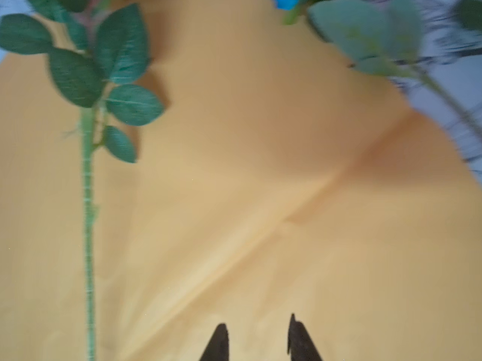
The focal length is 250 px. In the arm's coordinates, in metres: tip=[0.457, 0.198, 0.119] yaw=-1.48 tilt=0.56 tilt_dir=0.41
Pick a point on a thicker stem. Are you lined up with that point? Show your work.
Thicker stem: pixel (87, 262)
Where the gripper would land: (281, 271)
Gap right in the image ≈ -0.169 m
Gap up in the image ≈ 0.002 m
Image right, in the arm's axes = (cos(yaw), sin(yaw)) = (cos(-1.48), sin(-1.48)) = (0.091, -0.996)
Image up, in the arm's axes = (-sin(yaw), cos(yaw)) = (0.996, 0.091)
Move = gap right · image right + gap up · image up = -0.169 · (0.091, -0.996) + 0.002 · (0.996, 0.091) = (-0.013, 0.169) m
Target = tip + move = (0.457, 0.198) + (-0.013, 0.169) = (0.444, 0.367) m
Length of the move = √((-0.013)² + 0.169²) = 0.169 m
Lined up (within 0.02 m)? 0.169 ≥ 0.02, so no
